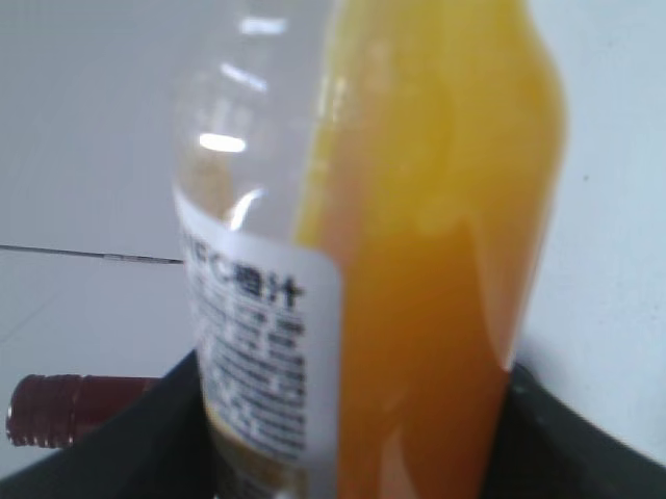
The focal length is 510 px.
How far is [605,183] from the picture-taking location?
21.2cm

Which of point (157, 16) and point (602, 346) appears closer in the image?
point (602, 346)

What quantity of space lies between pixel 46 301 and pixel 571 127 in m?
0.366

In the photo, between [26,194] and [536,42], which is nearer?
[536,42]

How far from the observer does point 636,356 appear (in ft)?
0.605

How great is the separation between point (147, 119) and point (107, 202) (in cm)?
6.9

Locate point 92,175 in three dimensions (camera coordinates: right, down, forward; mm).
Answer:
(-182, -45, 383)

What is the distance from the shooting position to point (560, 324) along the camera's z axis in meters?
0.224

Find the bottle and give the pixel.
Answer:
(416,239)

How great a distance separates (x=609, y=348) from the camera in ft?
0.646

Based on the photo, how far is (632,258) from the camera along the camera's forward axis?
0.193m

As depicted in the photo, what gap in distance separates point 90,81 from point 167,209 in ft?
0.347

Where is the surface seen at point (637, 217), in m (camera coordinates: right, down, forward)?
(0.113, -0.006, 0.194)

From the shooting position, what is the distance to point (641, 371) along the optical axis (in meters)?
0.181

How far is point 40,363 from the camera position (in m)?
0.378

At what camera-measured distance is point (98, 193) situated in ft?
1.264

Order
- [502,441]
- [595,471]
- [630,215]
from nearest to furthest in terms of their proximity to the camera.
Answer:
[595,471] < [502,441] < [630,215]

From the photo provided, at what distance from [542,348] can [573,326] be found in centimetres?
2.2
